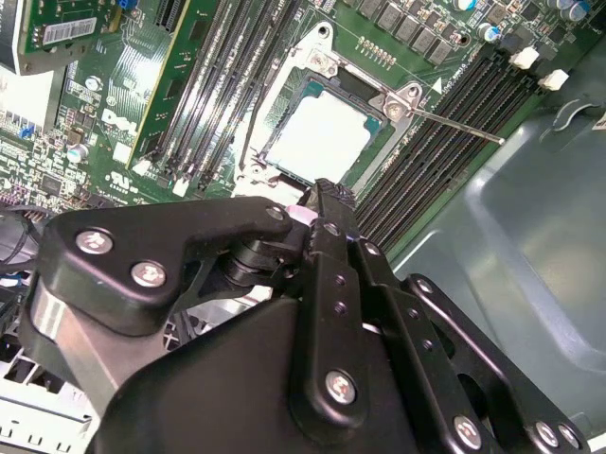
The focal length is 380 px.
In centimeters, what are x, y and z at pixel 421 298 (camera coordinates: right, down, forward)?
(3.6, 2.2, 11.2)

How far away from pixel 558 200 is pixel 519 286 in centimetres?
4.3

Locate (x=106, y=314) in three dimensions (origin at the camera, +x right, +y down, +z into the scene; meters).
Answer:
(-0.033, 0.015, 0.064)

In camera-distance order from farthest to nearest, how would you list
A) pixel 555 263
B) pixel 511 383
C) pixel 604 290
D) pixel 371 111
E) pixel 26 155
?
1. pixel 26 155
2. pixel 371 111
3. pixel 555 263
4. pixel 604 290
5. pixel 511 383

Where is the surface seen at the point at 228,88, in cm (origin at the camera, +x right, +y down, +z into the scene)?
(-3.8, -7.2, 19.7)

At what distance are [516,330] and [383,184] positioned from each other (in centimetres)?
10.6

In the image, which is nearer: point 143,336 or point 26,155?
point 143,336

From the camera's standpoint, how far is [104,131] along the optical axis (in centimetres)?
21.5

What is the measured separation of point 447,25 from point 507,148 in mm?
78

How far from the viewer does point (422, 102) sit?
0.201 metres

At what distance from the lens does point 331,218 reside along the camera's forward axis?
0.445 feet

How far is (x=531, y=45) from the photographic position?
18.1cm

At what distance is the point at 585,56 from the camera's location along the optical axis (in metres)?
0.187

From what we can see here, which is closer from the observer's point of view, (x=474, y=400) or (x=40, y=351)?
(x=40, y=351)

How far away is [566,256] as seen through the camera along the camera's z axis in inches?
6.02

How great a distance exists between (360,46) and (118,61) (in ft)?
0.407

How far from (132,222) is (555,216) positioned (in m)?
0.174

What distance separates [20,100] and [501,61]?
0.805ft

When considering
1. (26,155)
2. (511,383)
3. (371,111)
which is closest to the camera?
(511,383)

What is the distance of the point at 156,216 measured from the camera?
8.4cm

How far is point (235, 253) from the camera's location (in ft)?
0.350

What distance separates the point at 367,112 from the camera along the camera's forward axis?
0.200 m
